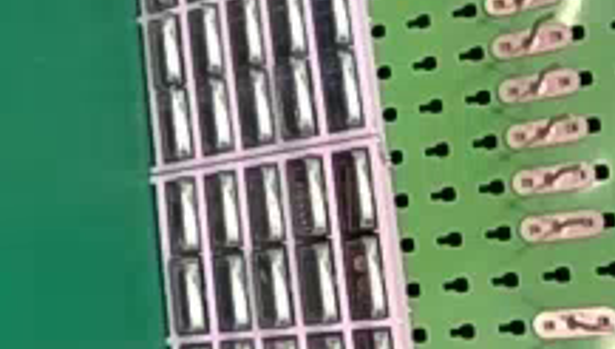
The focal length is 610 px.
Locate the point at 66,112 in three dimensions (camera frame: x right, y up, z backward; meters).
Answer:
(-0.194, 0.051, -0.479)

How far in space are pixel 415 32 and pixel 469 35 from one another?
2.27 inches

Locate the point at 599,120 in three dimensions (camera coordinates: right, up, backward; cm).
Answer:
(29.6, 5.3, -67.4)

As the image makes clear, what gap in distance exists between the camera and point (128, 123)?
0.580m

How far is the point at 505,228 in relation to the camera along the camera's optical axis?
67.8 centimetres

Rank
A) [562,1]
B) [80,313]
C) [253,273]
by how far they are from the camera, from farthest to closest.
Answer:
[562,1]
[253,273]
[80,313]

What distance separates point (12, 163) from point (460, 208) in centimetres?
46.8

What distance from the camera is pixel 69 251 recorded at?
44.9cm

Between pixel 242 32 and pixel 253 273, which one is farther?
pixel 242 32

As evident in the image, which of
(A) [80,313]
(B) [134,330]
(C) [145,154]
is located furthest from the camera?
(C) [145,154]

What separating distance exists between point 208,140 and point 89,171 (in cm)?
13.6

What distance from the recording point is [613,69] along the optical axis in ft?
2.230

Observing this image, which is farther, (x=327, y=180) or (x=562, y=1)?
(x=562, y=1)

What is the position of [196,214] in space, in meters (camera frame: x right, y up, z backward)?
(-0.108, -0.039, -0.585)

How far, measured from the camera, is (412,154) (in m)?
0.709

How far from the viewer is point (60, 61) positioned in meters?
0.482

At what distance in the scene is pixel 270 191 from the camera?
574 mm

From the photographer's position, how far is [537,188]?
0.675 m

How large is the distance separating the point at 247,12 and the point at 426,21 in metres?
0.230

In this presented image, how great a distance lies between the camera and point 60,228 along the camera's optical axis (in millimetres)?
443

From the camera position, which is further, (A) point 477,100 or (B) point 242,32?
(A) point 477,100

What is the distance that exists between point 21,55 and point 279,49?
9.67 inches

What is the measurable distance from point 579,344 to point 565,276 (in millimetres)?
70
